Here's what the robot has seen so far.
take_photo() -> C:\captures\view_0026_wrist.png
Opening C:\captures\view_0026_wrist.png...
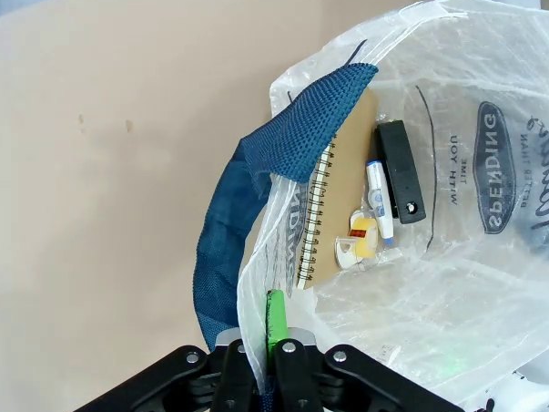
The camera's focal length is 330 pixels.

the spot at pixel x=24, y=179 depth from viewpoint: 303 millimetres
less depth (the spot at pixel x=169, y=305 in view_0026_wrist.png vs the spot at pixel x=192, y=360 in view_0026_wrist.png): the spot at pixel x=192, y=360 in view_0026_wrist.png
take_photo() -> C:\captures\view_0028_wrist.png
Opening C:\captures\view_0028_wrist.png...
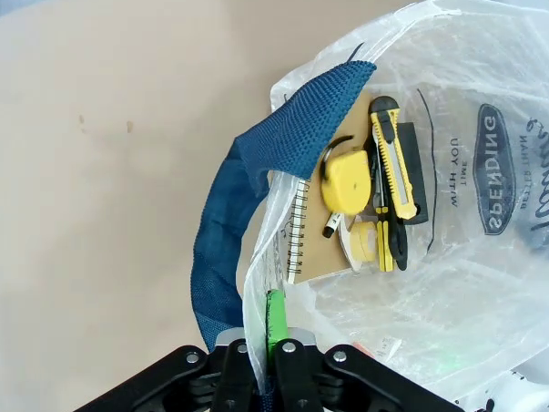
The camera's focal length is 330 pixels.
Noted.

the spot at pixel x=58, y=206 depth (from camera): 319 millimetres
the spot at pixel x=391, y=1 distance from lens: 377 millimetres
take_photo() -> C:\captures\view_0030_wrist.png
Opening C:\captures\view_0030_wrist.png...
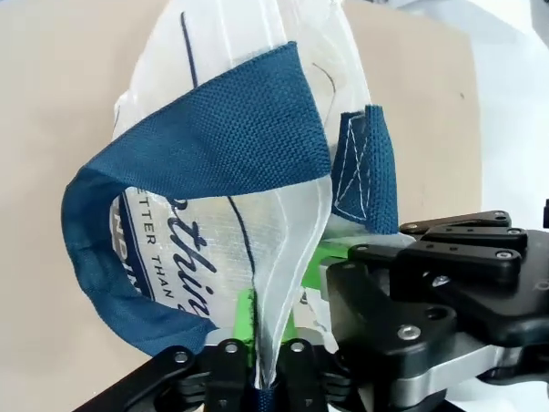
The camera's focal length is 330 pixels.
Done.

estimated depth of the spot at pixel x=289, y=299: 111 millimetres
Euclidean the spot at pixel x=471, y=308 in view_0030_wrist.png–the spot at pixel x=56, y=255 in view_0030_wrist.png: 364 millimetres
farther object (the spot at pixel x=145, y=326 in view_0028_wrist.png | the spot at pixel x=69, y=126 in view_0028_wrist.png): the spot at pixel x=145, y=326 in view_0028_wrist.png
